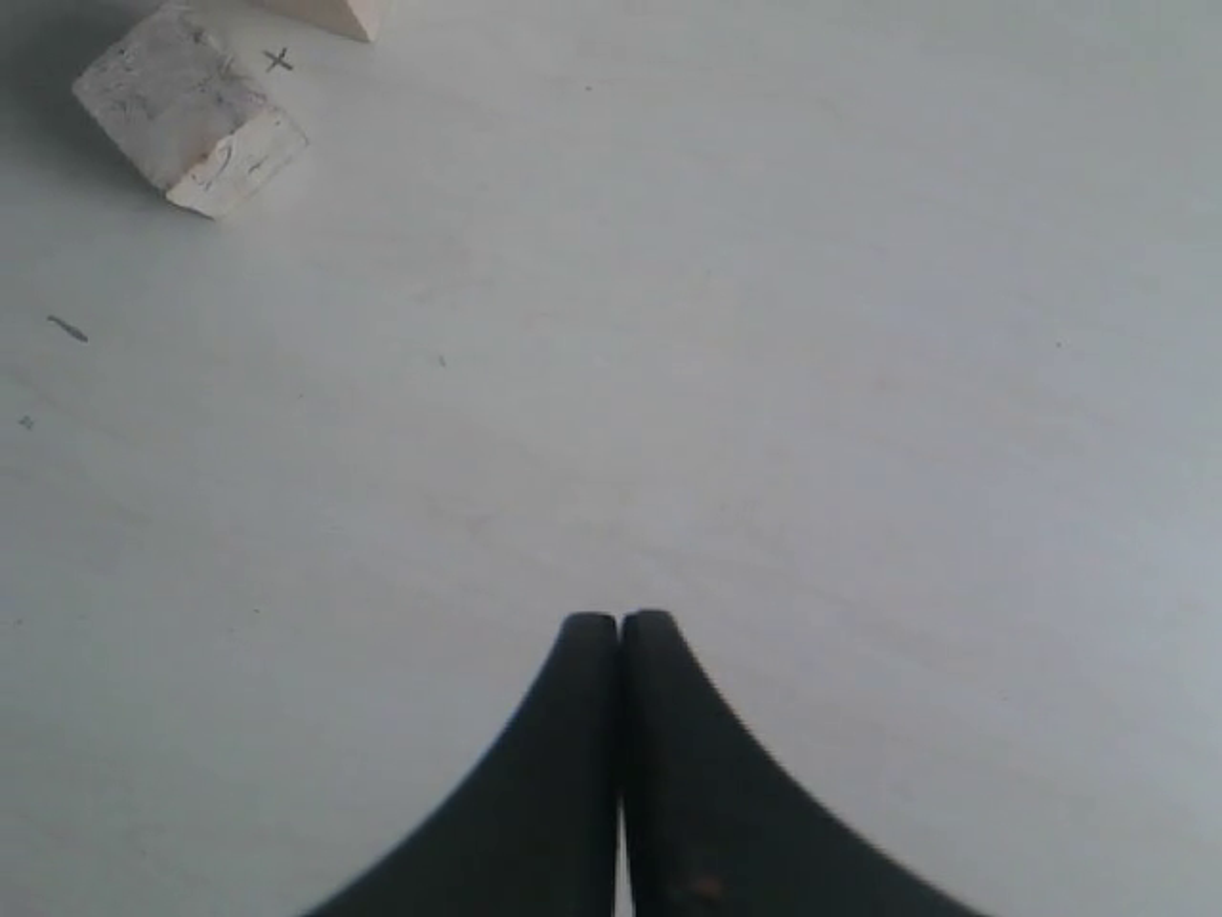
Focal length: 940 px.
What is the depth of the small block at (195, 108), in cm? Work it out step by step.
Physical span ≈ 3.9 cm
Endpoints: (135, 162), (242, 67)
Span in the image = √((242 - 135)² + (162 - 67)²) = 143 px
Distance from the camera = focal length × physical span / span in the image = 940 × 3.9 / 143 = 25.6 cm
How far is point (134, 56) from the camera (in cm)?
25.6
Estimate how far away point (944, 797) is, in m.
0.310
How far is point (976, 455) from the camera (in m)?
0.306
